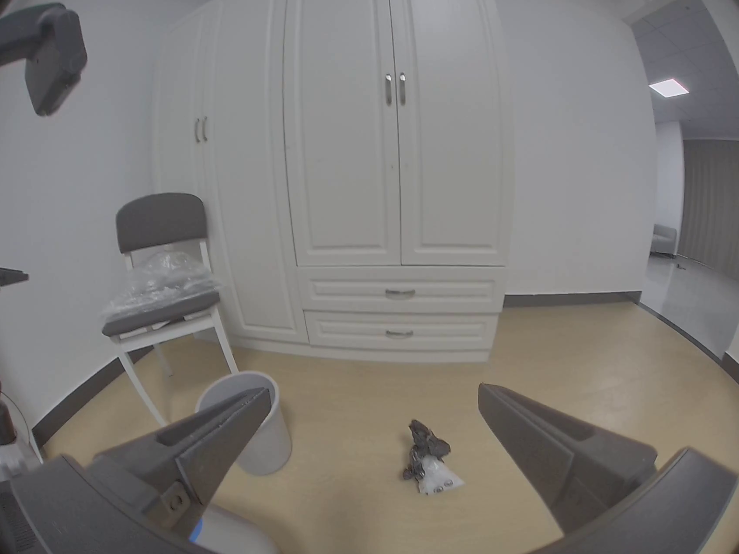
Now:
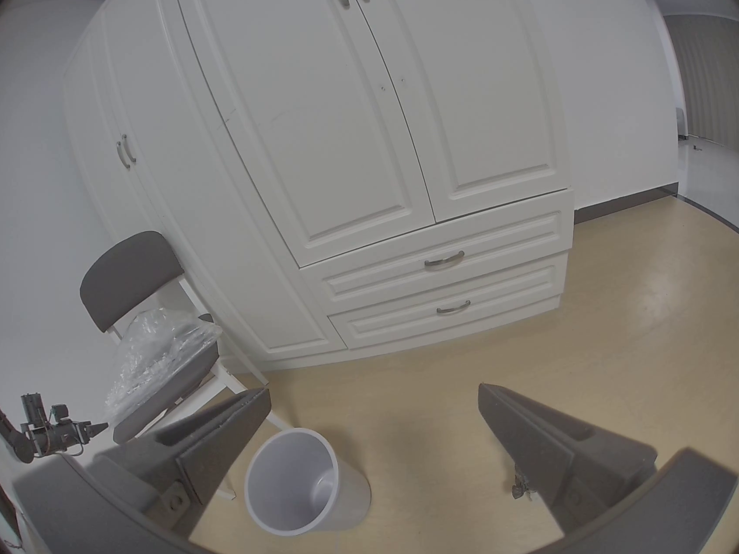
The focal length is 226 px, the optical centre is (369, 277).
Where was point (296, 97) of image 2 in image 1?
[337, 152]
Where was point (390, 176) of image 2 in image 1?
[379, 224]
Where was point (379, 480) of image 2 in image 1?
[300, 445]
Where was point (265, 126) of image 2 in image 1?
[311, 163]
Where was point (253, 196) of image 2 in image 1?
[285, 205]
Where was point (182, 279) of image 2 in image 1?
[203, 242]
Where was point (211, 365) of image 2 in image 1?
[210, 305]
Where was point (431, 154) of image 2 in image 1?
[410, 218]
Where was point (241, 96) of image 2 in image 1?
[303, 136]
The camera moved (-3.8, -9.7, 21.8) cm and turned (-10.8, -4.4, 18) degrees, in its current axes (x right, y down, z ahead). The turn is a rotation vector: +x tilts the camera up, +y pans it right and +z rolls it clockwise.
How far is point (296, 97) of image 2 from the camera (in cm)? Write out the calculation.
Same point in image 1: (337, 152)
Lens distortion: too large to triangulate
Estimated depth ≈ 40.6 cm
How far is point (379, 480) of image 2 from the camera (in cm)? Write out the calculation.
Same point in image 1: (300, 445)
Lens distortion: too large to triangulate
Estimated depth ≈ 46.7 cm
